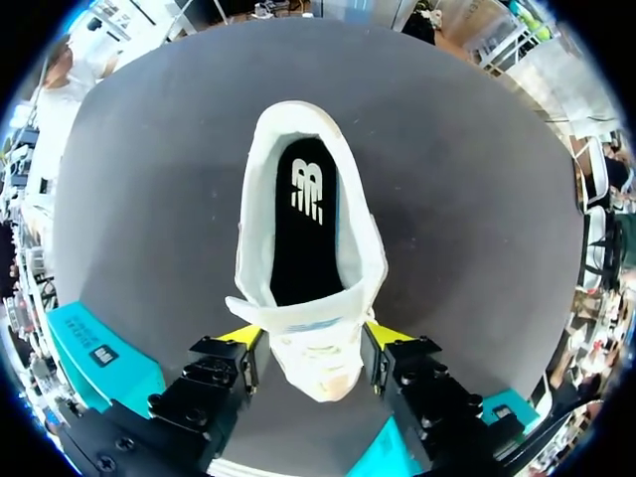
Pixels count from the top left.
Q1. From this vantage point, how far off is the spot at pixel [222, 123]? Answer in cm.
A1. About 22.1 cm.

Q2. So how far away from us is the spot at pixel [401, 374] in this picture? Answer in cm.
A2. The camera is 6.2 cm from the spot at pixel [401, 374].

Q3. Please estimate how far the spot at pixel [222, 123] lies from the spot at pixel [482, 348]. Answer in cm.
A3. Roughly 51.5 cm.

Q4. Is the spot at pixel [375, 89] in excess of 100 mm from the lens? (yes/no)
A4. Yes

